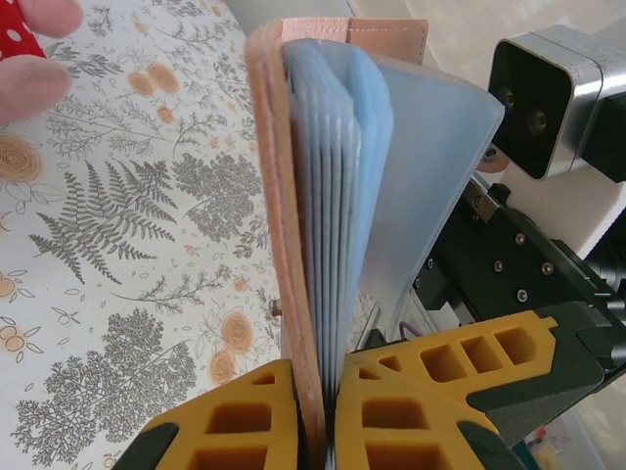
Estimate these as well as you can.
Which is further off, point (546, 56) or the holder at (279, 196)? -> point (546, 56)
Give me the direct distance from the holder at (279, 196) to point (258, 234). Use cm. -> approx. 41.8 centimetres
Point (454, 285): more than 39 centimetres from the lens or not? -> no
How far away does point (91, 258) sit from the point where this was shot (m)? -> approx. 0.298 metres
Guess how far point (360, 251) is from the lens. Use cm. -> approx. 7.0 centimetres
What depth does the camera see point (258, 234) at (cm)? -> approx. 47.3 centimetres
